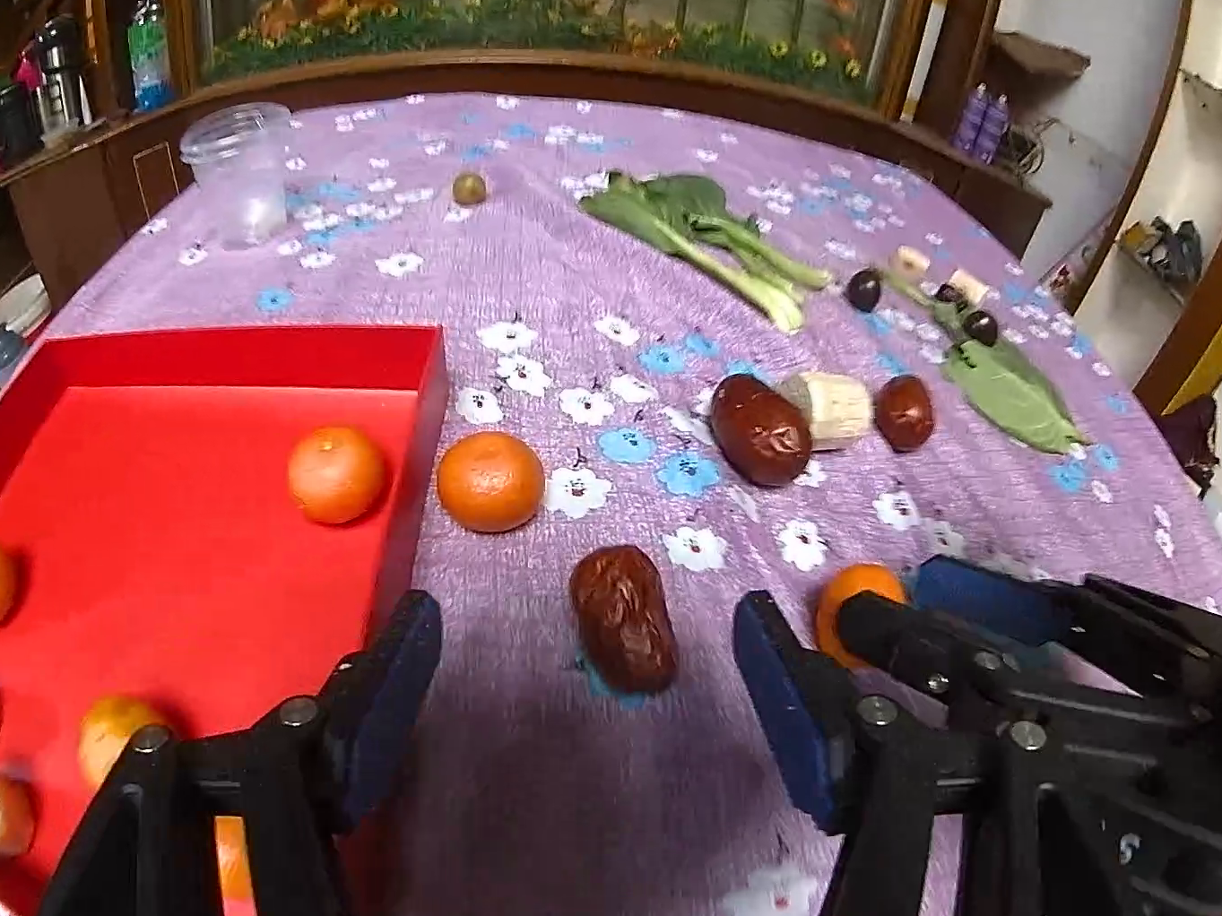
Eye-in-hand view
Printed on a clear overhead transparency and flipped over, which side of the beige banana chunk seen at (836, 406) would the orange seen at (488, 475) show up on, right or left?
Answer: right
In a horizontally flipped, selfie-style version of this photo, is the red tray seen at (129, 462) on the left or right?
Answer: right
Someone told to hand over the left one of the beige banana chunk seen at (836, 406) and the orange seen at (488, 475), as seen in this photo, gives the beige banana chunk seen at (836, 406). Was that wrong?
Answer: yes
